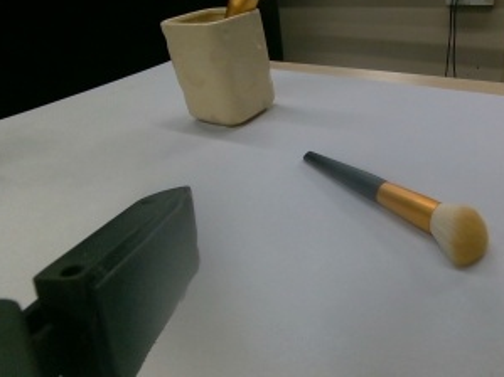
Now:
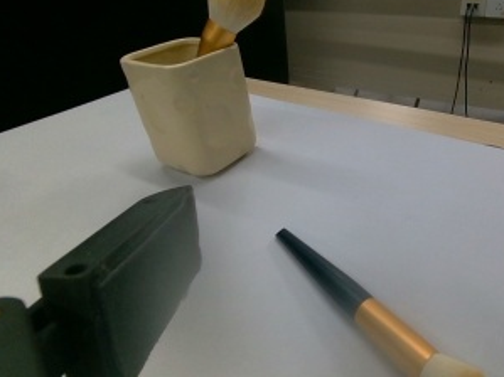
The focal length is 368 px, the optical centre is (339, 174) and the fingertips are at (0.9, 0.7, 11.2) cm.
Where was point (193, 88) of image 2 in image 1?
[225, 42]
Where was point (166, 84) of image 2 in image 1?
[202, 39]
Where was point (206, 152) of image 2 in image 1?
[236, 101]
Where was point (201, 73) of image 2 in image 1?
[232, 30]
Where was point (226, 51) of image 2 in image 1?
[251, 14]
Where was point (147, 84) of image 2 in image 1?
[185, 42]
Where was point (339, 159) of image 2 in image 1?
[350, 107]
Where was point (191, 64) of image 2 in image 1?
[223, 22]
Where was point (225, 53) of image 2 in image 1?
[249, 15]
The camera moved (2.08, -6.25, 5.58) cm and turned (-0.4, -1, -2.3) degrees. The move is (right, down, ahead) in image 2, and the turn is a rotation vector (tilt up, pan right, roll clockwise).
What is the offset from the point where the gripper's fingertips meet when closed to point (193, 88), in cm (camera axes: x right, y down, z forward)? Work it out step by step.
Same point in image 1: (225, 42)
Lens distortion: small
Without the rotation = (225, 42) rotated by (0.4, 1, 2.3) degrees = (237, 35)
Shift in y = 35 - 88 = -53 px
Pixels from centre = 35 - 174 = -139 px
Depth = (focal length × move down - pixels from centre × move ahead) / shift = (368 × (-6.25) - (-139) × 5.58) / (-53) = (-2300 - (-775.62)) / (-53) = -1524.38 / (-53) = 28.8 cm
Right of the camera = (x - centre x) × depth / focal length = (193 - 339) × 28.8 / 368 = -11.4 cm
Down from the camera = (y - centre y) × depth / focal length = (88 - 174) × 28.8 / 368 = -6.7 cm
From the fingertips = (right, down, depth) - fingertips = (-11.4, -6.7, 28.8) - (0.9, 0.7, 11.2) = (-12.3, -7.4, 17.6) cm
Would closing now pinch that exact spot? no
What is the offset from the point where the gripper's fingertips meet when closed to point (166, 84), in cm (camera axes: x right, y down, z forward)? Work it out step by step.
Same point in image 1: (202, 39)
Lens distortion: small
Without the rotation = (202, 39) rotated by (0.4, 1, 2.3) degrees = (214, 32)
Shift in y = 32 - 84 = -52 px
Pixels from centre = 32 - 174 = -142 px
Depth = (focal length × move down - pixels from centre × move ahead) / shift = (368 × (-6.25) - (-142) × 5.58) / (-52) = (-2300 - (-792.36)) / (-52) = -1507.64 / (-52) = 29.0 cm
Right of the camera ≈ -13.8 cm
Down from the camera ≈ -7.1 cm
From the fingertips = (right, down, depth) - fingertips = (-13.8, -7.1, 29.0) - (0.9, 0.7, 11.2) = (-14.7, -7.8, 17.8) cm
Would closing now pinch that exact spot? no
